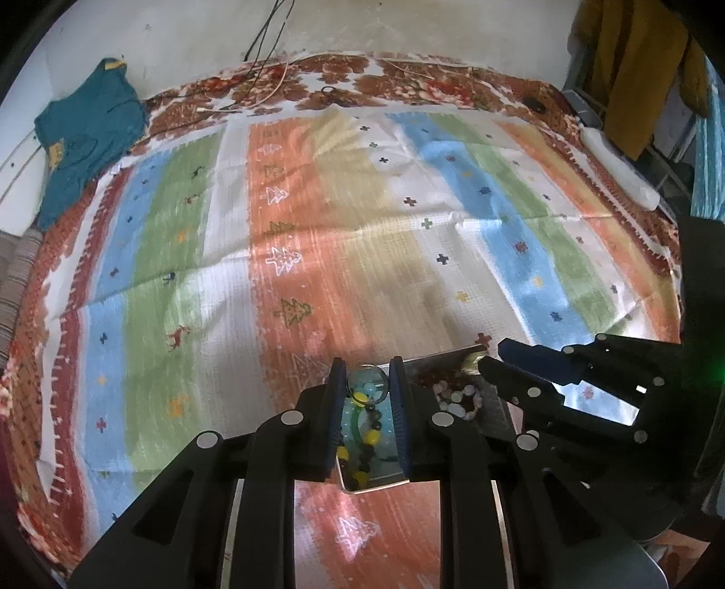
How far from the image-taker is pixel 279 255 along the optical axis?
31.2cm

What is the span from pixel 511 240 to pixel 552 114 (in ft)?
2.714

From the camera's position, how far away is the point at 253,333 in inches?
10.40

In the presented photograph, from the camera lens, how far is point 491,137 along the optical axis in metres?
0.551

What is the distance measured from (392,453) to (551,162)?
0.759m

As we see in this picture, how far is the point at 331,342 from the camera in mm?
275

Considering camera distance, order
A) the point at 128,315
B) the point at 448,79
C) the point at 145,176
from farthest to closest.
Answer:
the point at 448,79
the point at 145,176
the point at 128,315

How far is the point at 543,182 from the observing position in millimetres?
482

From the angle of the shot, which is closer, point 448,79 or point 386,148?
point 386,148

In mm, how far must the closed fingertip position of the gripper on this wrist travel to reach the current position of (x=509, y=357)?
92

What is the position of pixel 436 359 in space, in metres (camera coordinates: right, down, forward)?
(0.056, 0.049, 0.218)

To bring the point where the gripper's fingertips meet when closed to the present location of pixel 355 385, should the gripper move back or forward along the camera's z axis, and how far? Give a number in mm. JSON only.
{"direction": "forward", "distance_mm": 108}

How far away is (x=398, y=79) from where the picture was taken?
24.94 inches

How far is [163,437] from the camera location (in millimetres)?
193

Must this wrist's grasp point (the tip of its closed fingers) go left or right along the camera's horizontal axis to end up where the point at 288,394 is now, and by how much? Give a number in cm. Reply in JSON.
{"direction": "left", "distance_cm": 7.1}

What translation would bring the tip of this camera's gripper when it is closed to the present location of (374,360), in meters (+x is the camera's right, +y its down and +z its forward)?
(0.007, 0.026, 0.139)

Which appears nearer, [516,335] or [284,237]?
[516,335]

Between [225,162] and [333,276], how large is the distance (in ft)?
1.027

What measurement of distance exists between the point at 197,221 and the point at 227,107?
1.439ft

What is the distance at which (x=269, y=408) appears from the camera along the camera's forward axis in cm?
22.6

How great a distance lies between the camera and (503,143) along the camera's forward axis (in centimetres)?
54.6

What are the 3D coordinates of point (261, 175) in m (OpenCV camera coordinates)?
(-0.169, -0.197, 0.389)

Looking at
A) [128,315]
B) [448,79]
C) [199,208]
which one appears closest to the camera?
[128,315]

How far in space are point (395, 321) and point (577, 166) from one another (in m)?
0.785

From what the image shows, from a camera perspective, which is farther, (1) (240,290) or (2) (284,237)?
(2) (284,237)

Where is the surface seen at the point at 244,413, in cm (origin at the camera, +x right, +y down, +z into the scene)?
(-11.1, 10.4, 21.9)

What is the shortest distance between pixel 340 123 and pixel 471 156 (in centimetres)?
27.0
